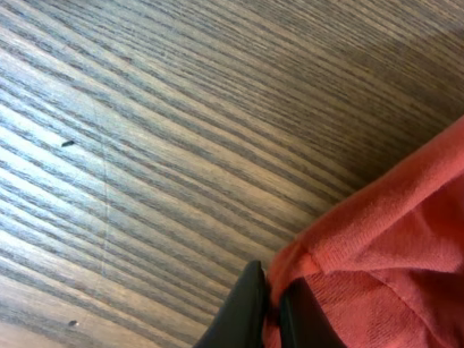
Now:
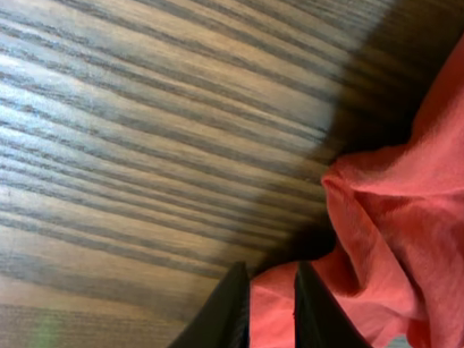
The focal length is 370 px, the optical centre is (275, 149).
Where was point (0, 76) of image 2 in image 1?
[159, 208]
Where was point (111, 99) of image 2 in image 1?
[232, 234]
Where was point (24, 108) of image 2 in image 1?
[166, 232]
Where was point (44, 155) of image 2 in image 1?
[166, 269]
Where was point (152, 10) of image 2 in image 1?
[280, 179]
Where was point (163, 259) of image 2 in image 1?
out of view
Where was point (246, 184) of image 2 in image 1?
hidden
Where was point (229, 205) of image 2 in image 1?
hidden
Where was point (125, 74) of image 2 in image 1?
[248, 218]
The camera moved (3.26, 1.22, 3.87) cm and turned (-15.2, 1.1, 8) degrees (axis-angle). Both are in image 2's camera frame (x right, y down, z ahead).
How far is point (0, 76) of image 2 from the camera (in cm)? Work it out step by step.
Same point in image 1: (159, 208)
Lens distortion: small
Without the rotation = (159, 208) rotated by (15.2, -1.1, -8) degrees = (155, 126)
Parallax in x = 155 − 0 = 155 px
Pixels from centre = 155 − 275 = -120 px
Depth = (focal length × move right − pixels from centre × move ahead) / parallax = (370 × 3.26 − (-120) × 3.87) / 155 = (1206.2 − (-464.4)) / 155 = 1670.6 / 155 = 10.8 cm
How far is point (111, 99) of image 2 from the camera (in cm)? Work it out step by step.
Same point in image 1: (232, 234)
Lens distortion: small
Without the rotation = (232, 234) rotated by (15.2, -1.1, -8) degrees = (231, 140)
Parallax in x = 231 − 111 = 120 px
Pixels from centre = 231 − 275 = -44 px
Depth = (focal length × move right − pixels from centre × move ahead) / parallax = (370 × 3.26 − (-44) × 3.87) / 120 = (1206.2 − (-170.28)) / 120 = 1376.48 / 120 = 11.5 cm
